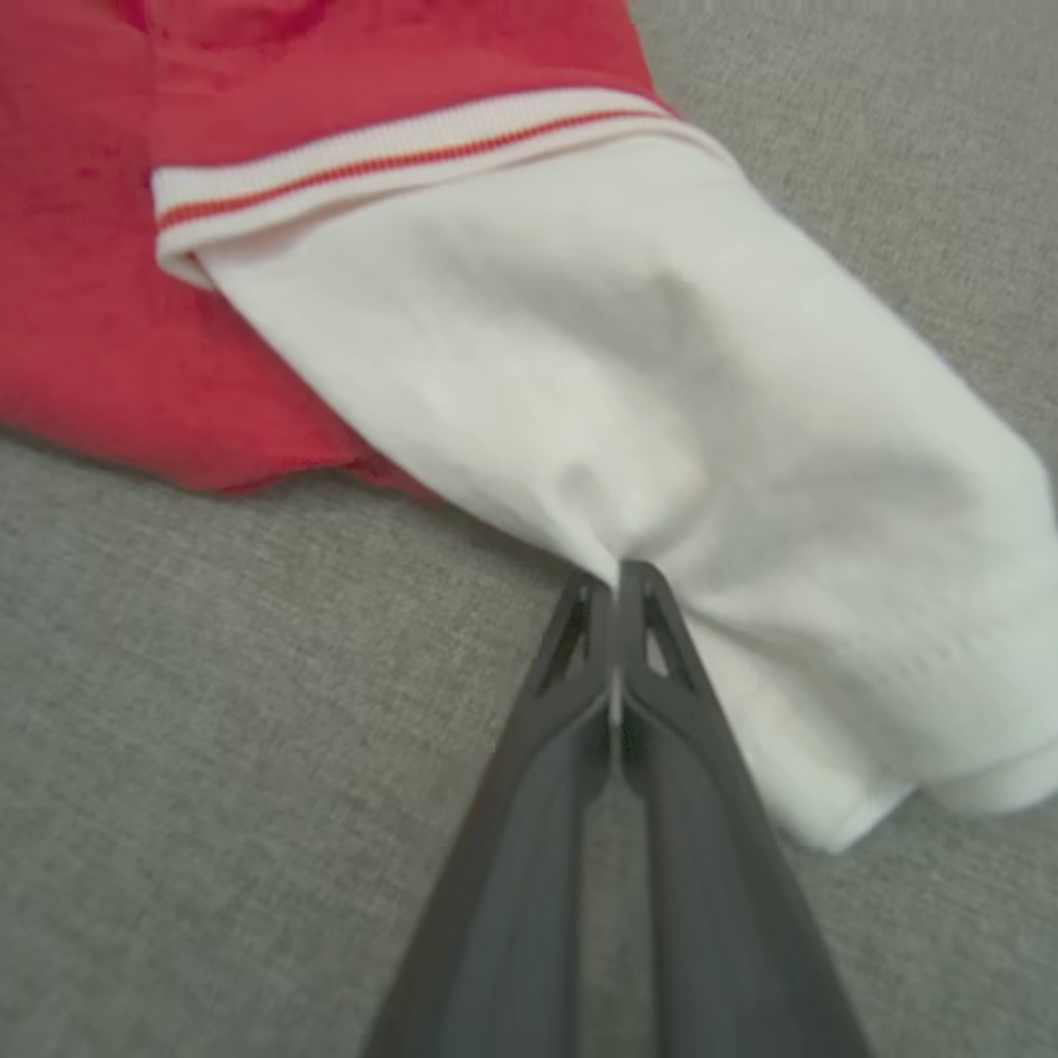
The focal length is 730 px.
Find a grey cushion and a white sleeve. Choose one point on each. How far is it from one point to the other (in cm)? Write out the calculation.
Grey cushion: at (77, 710), depth ≈ 10.3 cm
White sleeve: at (572, 325), depth ≈ 9.8 cm
Offset across the image ≈ 9.0 cm
Depth offset = 10.3 - 9.8 = 0.5 cm
Straight-line distance = √(offset across the image² + depth offset²) = √(9.0² + 0.5²) = 9.0 cm
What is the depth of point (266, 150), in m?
0.10
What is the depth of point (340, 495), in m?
0.12
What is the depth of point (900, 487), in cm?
8.4
